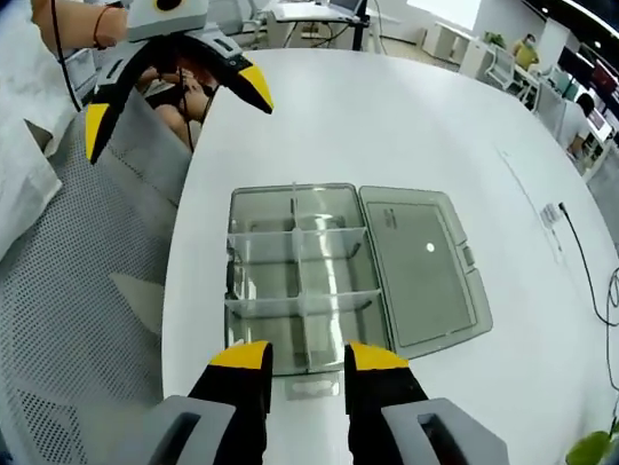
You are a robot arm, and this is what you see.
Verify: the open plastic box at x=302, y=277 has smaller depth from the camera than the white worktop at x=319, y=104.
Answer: Yes
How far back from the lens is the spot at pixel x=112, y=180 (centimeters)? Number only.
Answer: 19.6
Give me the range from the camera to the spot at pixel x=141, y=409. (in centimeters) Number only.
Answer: 13.4
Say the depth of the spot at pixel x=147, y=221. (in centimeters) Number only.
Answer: 23.8
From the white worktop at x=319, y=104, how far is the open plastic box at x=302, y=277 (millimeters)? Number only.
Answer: 319
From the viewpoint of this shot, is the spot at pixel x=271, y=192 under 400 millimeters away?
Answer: Yes
